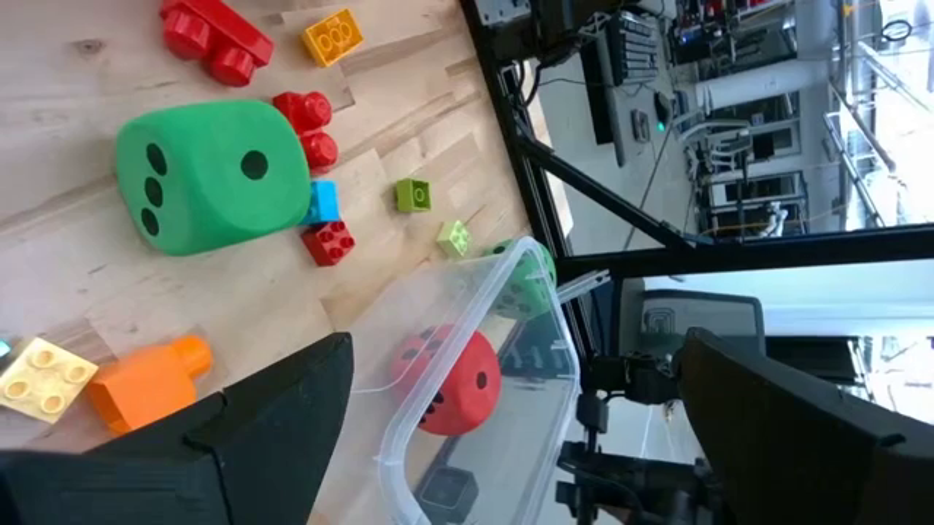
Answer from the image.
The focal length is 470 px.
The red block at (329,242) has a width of 0.036 metres.
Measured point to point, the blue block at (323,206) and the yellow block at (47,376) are 0.196 metres apart.
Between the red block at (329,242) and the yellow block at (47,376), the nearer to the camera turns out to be the yellow block.
